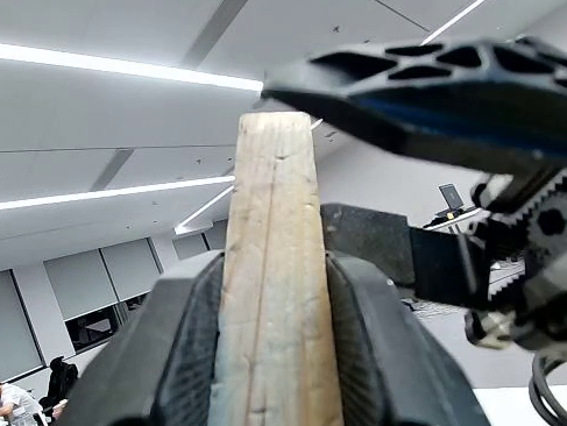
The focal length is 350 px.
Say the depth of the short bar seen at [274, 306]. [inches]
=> 3.4 inches
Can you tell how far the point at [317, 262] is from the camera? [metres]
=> 0.094 metres
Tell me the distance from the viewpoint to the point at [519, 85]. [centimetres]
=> 7.4 centimetres
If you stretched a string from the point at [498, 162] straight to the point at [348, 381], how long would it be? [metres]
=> 0.059 metres
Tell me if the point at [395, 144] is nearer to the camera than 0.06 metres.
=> no
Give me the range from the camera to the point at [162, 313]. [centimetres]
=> 6.7 centimetres
